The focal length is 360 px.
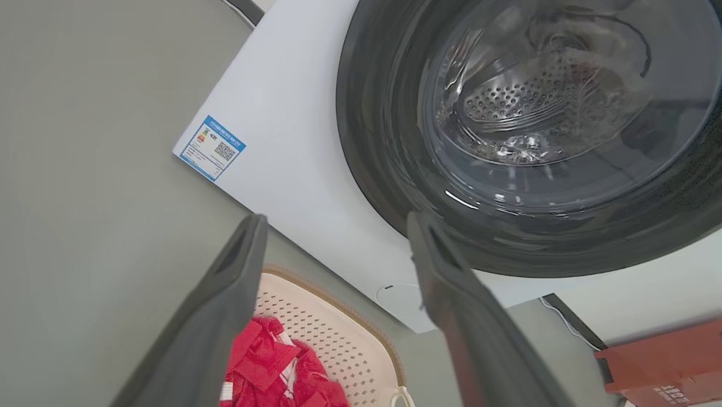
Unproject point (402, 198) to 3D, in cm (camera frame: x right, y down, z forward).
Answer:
(5.4, -0.7, 47.5)

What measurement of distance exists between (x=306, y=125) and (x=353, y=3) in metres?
0.16

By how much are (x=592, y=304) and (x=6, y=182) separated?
1660mm

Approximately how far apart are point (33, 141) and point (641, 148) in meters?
0.72

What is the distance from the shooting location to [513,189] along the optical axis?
504mm

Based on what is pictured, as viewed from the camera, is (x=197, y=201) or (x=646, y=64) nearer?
(x=646, y=64)

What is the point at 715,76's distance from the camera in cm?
34.7

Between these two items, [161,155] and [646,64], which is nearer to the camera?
[646,64]

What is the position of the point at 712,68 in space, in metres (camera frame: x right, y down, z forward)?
(0.343, -0.131, 0.344)

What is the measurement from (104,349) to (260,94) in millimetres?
338

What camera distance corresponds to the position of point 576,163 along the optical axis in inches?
18.52

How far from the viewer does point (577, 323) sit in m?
1.48

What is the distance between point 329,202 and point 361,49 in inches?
9.28

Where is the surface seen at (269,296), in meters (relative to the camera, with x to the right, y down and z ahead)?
(-0.116, 0.117, 0.449)

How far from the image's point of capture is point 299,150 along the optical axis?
486mm

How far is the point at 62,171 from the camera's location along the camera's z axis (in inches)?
15.75

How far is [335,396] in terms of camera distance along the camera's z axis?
1.613 feet

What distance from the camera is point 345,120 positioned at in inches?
16.72

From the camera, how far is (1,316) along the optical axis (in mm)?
311

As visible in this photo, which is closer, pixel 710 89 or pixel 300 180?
pixel 710 89

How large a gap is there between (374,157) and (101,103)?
391mm
